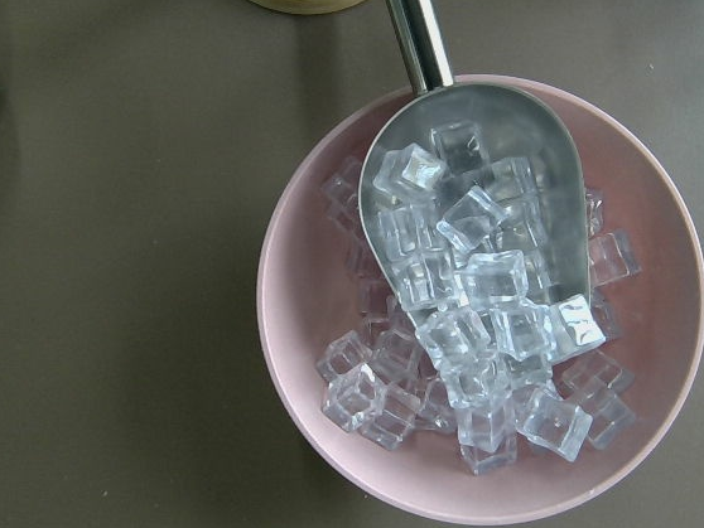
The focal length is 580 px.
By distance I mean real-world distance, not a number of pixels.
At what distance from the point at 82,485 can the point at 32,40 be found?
0.28 metres

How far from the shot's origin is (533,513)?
25.1 centimetres

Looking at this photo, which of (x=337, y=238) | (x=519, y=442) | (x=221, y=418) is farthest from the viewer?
(x=221, y=418)

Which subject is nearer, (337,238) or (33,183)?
(337,238)

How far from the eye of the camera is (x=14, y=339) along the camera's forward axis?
0.36 metres

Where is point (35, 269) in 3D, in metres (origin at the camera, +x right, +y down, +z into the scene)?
(-0.194, 0.003, 0.365)

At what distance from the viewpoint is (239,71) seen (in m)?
0.37

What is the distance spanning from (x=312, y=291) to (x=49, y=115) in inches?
8.18

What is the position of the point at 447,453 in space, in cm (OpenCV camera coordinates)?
(5.0, 9.8, 30.3)

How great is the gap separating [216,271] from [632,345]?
0.24 m

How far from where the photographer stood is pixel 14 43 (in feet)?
1.23

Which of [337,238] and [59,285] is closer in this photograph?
[337,238]

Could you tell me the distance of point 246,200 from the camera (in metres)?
0.36

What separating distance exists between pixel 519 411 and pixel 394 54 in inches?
8.93

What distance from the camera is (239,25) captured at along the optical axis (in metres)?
0.37

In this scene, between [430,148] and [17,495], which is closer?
[430,148]

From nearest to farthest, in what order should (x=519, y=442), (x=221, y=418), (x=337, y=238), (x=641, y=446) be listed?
(x=641, y=446), (x=519, y=442), (x=337, y=238), (x=221, y=418)

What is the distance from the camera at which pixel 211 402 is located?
356mm

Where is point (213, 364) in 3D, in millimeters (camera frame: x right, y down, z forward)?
(-83, 61, 357)

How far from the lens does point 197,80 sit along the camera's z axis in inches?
14.47

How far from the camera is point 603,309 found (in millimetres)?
305

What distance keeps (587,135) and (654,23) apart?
0.488 ft

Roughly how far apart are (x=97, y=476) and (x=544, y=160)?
31.1cm
